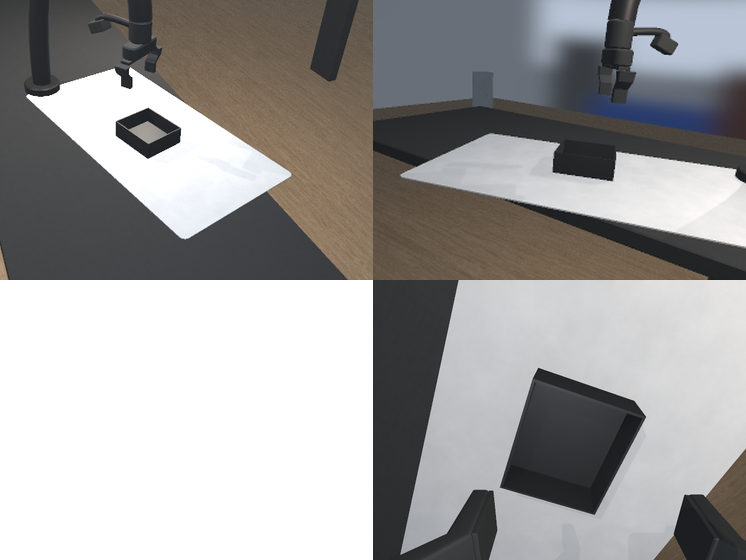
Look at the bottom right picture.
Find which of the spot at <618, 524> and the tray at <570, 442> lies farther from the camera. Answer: Probably the spot at <618, 524>.
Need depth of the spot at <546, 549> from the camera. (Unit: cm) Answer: The spot at <546, 549> sits about 33.0 cm away.
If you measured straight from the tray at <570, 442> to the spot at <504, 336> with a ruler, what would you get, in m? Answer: Just about 0.121 m.
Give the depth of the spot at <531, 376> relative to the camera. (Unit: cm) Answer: About 23.7 cm from the camera.
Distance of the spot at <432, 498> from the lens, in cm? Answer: Its depth is about 30.1 cm.
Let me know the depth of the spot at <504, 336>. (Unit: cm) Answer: Its depth is about 22.4 cm.
